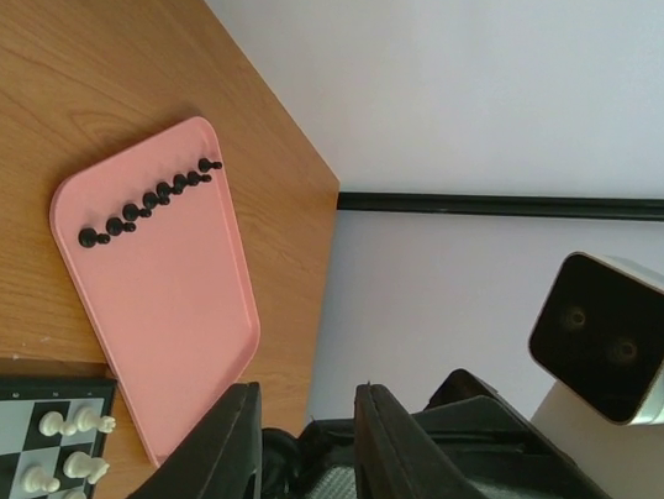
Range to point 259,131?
62.2 cm
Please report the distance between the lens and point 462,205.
90.8 cm
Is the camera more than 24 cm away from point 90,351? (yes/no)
yes
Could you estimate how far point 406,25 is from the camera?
49.2 cm
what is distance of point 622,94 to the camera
55.2 cm
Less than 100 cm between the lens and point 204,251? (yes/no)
yes
